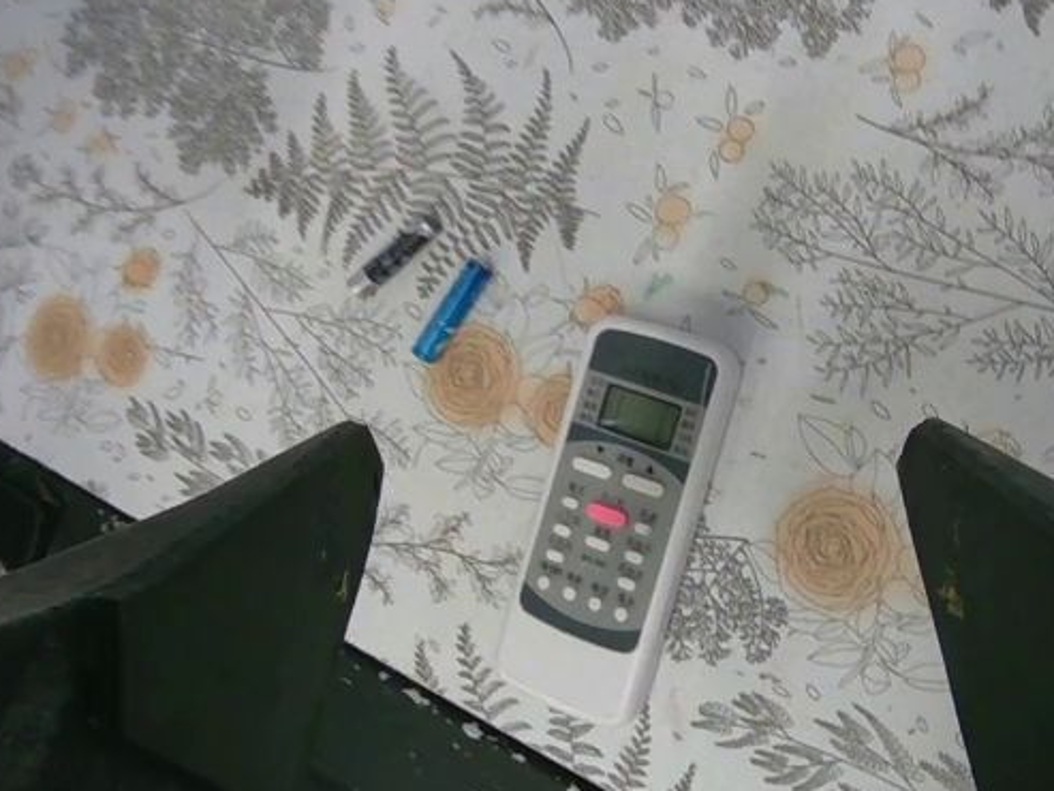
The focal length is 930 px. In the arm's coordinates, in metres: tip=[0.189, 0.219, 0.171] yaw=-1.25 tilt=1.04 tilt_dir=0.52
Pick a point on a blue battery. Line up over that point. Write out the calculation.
Blue battery: at (450, 317)
Spot straight below the gripper: (813, 445)
Gap right in the image: about -0.133 m
Gap up in the image: about 0.048 m
Image right, in the arm's axes = (cos(yaw), sin(yaw)) = (cos(-1.25), sin(-1.25)) = (0.315, -0.949)
Image up, in the arm's axes = (-sin(yaw), cos(yaw)) = (0.949, 0.315)
Move = gap right * image right + gap up * image up = -0.133 * (0.315, -0.949) + 0.048 * (0.949, 0.315) = (0.004, 0.141) m
Goal = tip + move = (0.189, 0.219) + (0.004, 0.141) = (0.193, 0.360) m
Length of the move = sqrt(0.004^2 + 0.141^2) = 0.141 m
Lined up before the move (within 0.02 m)? 0.141 >= 0.02, so no
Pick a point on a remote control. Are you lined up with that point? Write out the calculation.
Remote control: at (651, 405)
Spot straight below the gripper: (813, 445)
Gap right in the image: about -0.050 m
Gap up in the image: about 0.014 m
Image right, in the arm's axes = (cos(yaw), sin(yaw)) = (cos(-1.25), sin(-1.25)) = (0.315, -0.949)
Image up, in the arm's axes = (-sin(yaw), cos(yaw)) = (0.949, 0.315)
Move = gap right * image right + gap up * image up = -0.050 * (0.315, -0.949) + 0.014 * (0.949, 0.315) = (-0.002, 0.052) m
Goal = tip + move = (0.189, 0.219) + (-0.002, 0.052) = (0.187, 0.271) m
Length of the move = sqrt((-0.002)^2 + 0.052^2) = 0.052 m
Lined up (within 0.02 m)? 0.052 >= 0.02, so no
